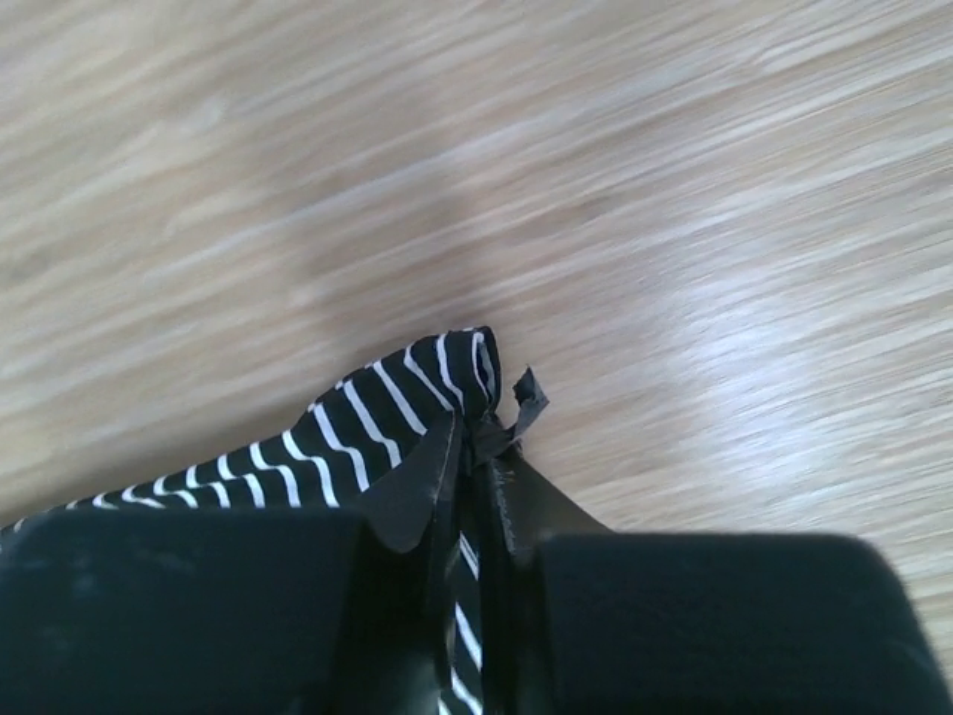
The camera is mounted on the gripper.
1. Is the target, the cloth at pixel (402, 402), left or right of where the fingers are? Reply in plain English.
The cloth at pixel (402, 402)? left.
